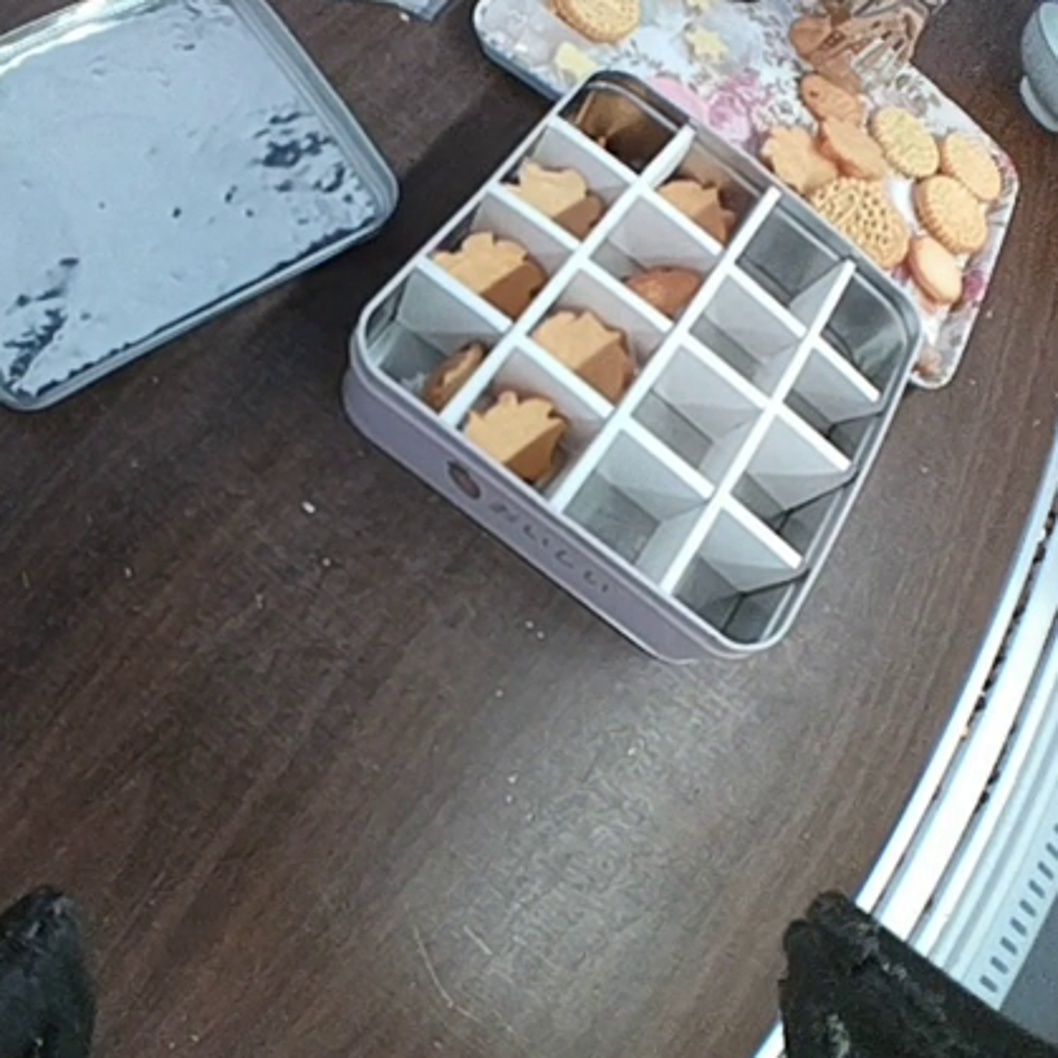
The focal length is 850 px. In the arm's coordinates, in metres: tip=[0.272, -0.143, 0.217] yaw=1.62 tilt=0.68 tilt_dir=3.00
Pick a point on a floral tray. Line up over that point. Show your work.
Floral tray: pixel (718, 56)
Where the gripper would land: (350, 796)
Offset right in the image ~ 0.180 m
Offset up in the image ~ 0.361 m
Image right, in the arm's axes = (cos(yaw), sin(yaw)) = (cos(1.62), sin(1.62)) = (-0.049, 0.999)
Image up, in the arm's axes = (-sin(yaw), cos(yaw)) = (-0.999, -0.049)
Move = offset right * image right + offset up * image up = 0.180 * (-0.049, 0.999) + 0.361 * (-0.999, -0.049) = (-0.369, 0.162) m
Target = tip + move = (0.272, -0.143) + (-0.369, 0.162) = (-0.097, 0.019) m
Distance to move = sqrt((-0.369)**2 + 0.162**2) = 0.403 m
Already lined up (within 0.02 m)? 0.403 >= 0.02, so no
